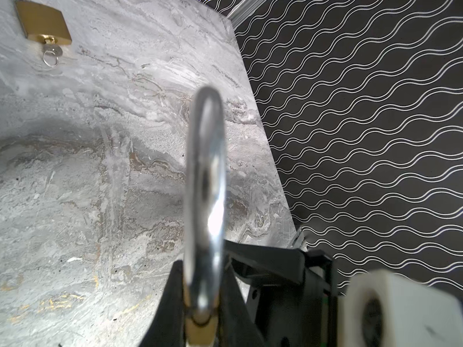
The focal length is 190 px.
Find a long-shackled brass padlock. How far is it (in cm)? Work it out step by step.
Position in the image: (42, 20)
Edge pixels: (26, 37), (65, 22)
Span in pixels = √((65 − 26)² + (37 − 22)²) = 42 px
Actual span ≈ 5.1 cm
Distance from the camera = focal length × actual span ÷ span in pixels = 190 × 5.1 ÷ 42 = 23.1 cm
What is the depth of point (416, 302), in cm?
6.5
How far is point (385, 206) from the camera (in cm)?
51.5
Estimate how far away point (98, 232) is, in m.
0.25
